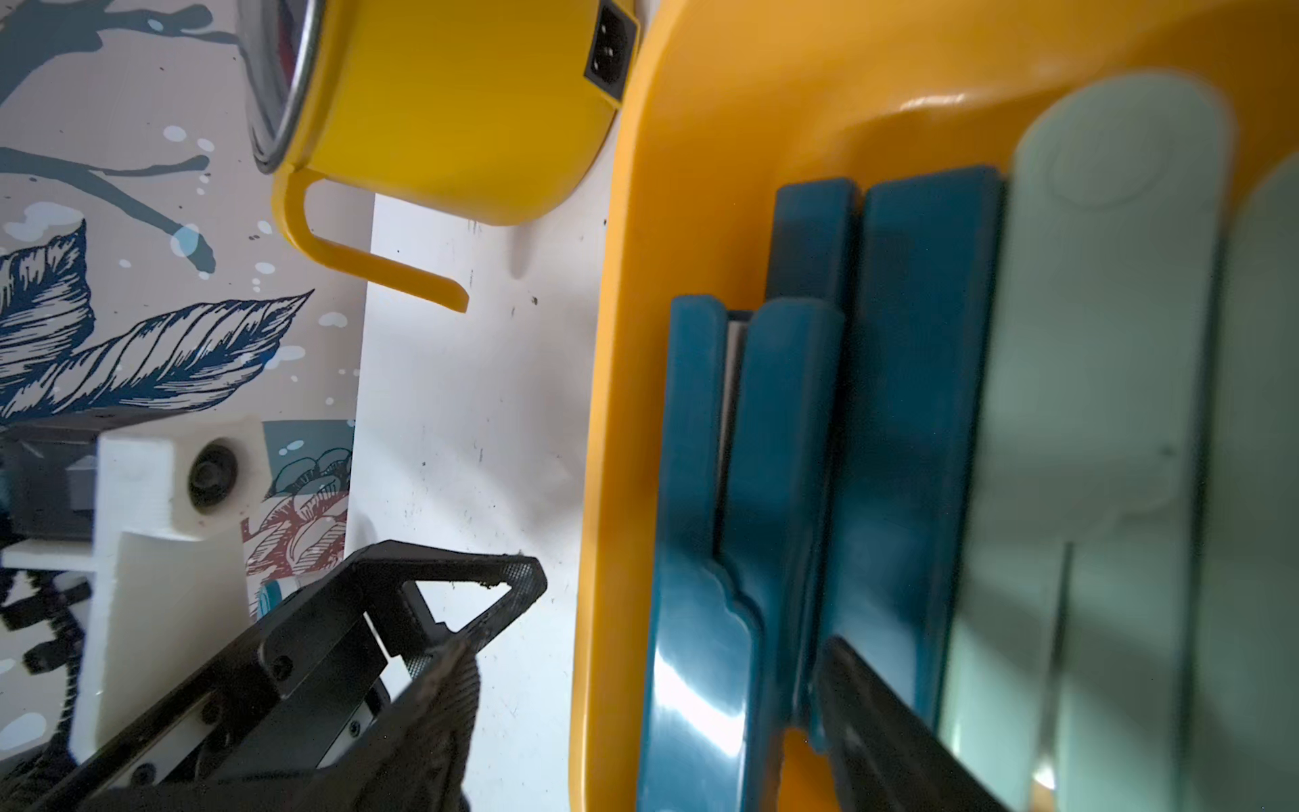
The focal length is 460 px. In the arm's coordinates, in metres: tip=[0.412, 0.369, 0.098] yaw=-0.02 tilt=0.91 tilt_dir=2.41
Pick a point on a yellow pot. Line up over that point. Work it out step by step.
Yellow pot: pixel (448, 105)
Going straight down, the gripper lands at: (699, 635)
Error right in the image ≈ -0.100 m
Error up in the image ≈ 0.161 m
Image right, in the arm's axes = (cos(yaw), sin(yaw)) = (cos(-0.02), sin(-0.02)) = (1.000, -0.020)
Image up, in the arm's axes = (-sin(yaw), cos(yaw)) = (0.020, 1.000)
Move = error right * image right + error up * image up = -0.100 * (1.000, -0.020) + 0.161 * (0.020, 1.000) = (-0.097, 0.163) m
Goal = tip + move = (0.412, 0.369) + (-0.097, 0.163) = (0.315, 0.532) m
Distance to move = sqrt((-0.097)^2 + 0.163^2) = 0.190 m
Already lined up (within 0.02 m)? 0.190 >= 0.02, so no
